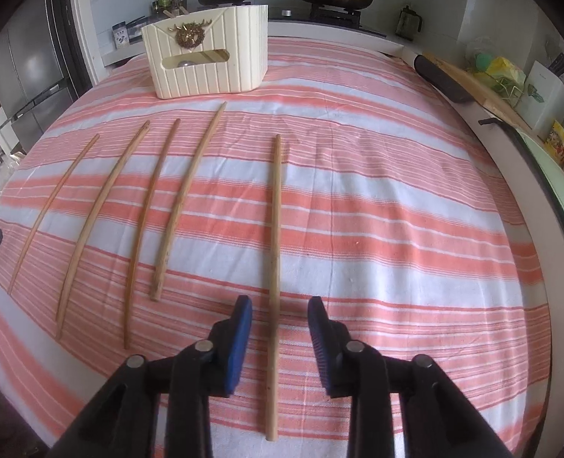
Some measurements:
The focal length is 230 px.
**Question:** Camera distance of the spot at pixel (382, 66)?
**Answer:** Roughly 39.9cm.

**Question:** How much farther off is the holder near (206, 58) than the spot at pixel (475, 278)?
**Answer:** Roughly 8.5cm.

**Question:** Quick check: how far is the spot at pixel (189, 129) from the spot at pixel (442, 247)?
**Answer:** Roughly 26.5cm.

